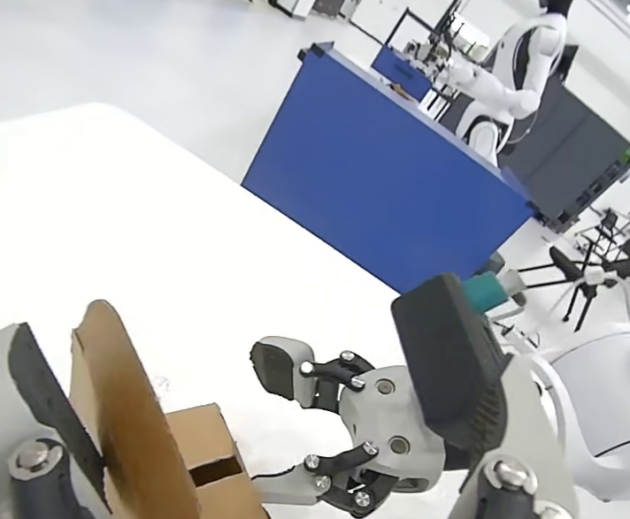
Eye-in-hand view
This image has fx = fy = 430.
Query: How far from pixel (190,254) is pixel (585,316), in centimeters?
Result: 383.2 centimeters
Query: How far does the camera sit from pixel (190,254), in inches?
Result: 18.4 inches
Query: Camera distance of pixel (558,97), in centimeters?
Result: 551.8 centimeters
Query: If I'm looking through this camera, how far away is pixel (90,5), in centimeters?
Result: 305.8 centimeters
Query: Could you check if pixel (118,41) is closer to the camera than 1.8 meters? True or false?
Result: False
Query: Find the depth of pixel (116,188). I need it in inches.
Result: 19.1 inches
